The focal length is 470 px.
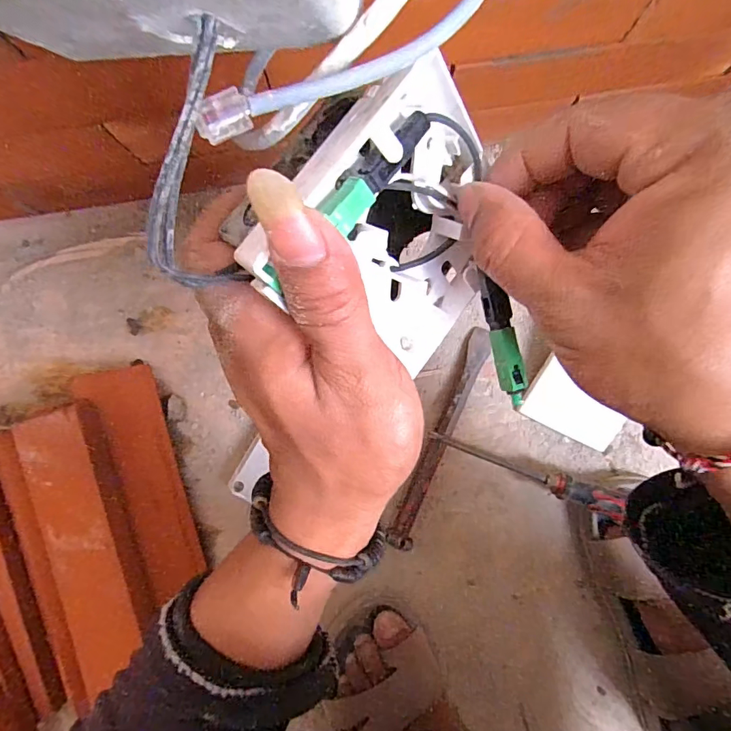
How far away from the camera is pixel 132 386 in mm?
391

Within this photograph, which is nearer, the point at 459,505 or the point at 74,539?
the point at 74,539

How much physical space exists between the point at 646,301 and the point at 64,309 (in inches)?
17.97

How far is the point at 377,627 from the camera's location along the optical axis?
399mm

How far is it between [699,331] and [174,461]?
0.392 m

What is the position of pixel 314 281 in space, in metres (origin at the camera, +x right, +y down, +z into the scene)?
(-0.014, -0.023, 0.129)

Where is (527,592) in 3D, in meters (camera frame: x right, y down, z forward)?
(0.148, 0.207, 0.426)

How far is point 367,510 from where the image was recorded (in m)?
0.167

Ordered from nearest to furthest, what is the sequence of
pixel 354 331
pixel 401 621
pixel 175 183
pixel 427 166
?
1. pixel 175 183
2. pixel 354 331
3. pixel 427 166
4. pixel 401 621

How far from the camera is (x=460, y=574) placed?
1.397 feet

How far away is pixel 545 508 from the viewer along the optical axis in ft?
1.383

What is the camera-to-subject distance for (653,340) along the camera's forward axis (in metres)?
0.125

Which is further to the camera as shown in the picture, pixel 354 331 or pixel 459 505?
pixel 459 505

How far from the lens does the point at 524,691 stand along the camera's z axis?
1.401ft

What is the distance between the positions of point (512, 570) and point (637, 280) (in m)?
0.373

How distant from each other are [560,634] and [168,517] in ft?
1.196

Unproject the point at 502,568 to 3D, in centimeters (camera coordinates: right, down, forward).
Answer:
(12.6, 18.6, 42.6)

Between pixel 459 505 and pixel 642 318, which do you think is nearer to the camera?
pixel 642 318

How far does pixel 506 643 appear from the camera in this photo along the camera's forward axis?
427 mm

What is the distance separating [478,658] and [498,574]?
0.077m

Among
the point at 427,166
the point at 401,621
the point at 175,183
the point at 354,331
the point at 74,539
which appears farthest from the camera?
the point at 401,621

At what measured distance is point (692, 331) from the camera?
0.119 meters

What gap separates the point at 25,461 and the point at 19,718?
0.204 metres
